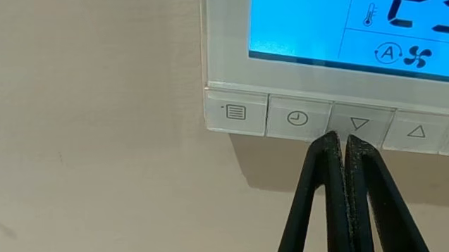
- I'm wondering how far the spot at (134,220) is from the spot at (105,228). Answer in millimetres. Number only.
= 15
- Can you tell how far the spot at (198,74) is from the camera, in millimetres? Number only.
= 137
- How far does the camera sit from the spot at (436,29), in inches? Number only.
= 3.9
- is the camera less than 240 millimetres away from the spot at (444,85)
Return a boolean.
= True
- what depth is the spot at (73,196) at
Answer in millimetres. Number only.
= 188
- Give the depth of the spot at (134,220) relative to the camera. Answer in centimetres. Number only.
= 19.4
